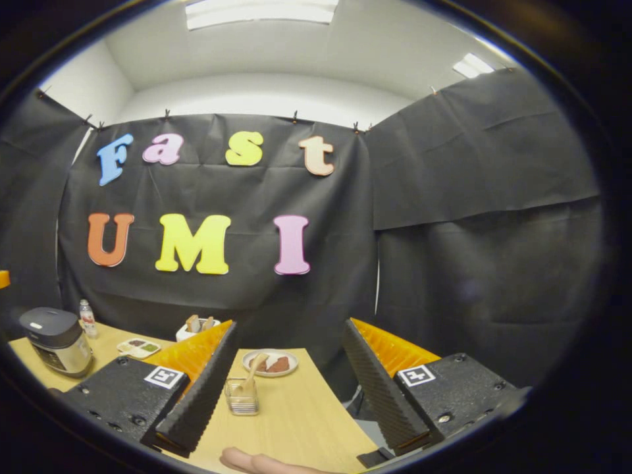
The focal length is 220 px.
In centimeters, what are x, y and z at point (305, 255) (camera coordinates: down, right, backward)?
(10.4, -5.2, -103.3)

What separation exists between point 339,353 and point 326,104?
1790 millimetres

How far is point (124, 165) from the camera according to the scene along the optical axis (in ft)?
2.497

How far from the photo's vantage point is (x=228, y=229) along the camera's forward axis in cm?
94.6

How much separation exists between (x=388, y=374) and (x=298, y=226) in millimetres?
969

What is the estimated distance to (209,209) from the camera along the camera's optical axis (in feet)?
3.042

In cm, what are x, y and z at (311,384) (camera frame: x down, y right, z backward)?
(54.3, 0.6, -53.9)

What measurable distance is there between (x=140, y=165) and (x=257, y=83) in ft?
3.456

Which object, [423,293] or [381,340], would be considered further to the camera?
[423,293]

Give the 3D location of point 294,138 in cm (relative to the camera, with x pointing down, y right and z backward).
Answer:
(-64.6, -10.5, -110.5)

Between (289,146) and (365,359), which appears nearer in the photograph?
(365,359)

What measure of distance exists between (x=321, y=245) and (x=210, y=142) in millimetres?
876

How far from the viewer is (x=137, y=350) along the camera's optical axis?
1.557 ft

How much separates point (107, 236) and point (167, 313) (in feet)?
1.859

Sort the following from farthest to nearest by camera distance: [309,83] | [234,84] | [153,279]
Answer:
[309,83] > [234,84] > [153,279]

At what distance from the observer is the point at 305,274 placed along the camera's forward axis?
3.372ft

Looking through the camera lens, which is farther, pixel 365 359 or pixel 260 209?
pixel 260 209

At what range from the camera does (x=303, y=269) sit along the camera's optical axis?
1.013 m

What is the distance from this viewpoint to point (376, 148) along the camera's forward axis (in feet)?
3.719

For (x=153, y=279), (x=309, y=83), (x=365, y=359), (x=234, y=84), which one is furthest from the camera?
(x=309, y=83)

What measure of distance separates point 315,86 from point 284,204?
115.1 cm

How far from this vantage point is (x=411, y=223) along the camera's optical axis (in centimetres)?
89.8

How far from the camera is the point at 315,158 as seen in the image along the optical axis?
1.111 m
